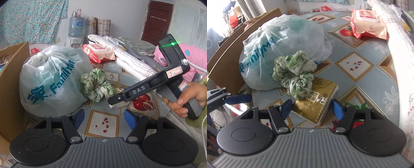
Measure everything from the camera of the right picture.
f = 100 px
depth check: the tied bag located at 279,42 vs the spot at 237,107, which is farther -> The spot at 237,107
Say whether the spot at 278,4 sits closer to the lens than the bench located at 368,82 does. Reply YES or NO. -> NO
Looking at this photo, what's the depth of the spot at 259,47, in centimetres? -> About 16.8 centimetres
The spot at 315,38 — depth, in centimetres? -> About 18.9 centimetres
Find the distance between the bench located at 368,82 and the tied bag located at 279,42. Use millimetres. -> About 188 millimetres
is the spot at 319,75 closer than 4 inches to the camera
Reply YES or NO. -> NO
